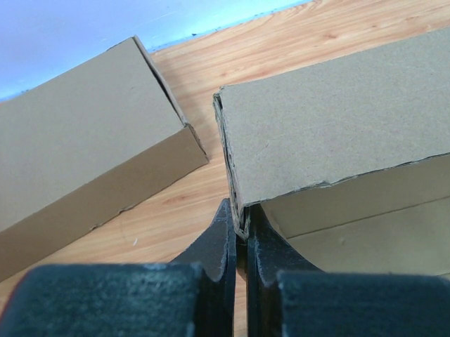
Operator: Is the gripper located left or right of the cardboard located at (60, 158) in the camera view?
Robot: right
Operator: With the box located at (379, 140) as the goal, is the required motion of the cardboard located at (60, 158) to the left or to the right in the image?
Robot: right
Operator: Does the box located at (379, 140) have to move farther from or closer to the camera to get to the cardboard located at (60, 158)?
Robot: farther
